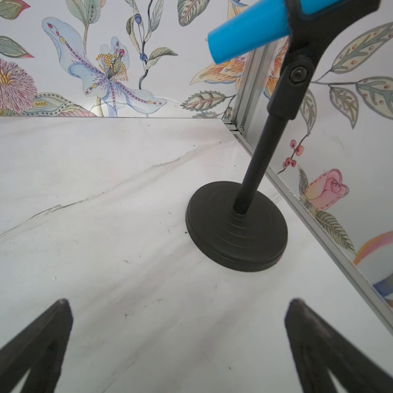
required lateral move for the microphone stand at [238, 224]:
right
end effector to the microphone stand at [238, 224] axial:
134 mm
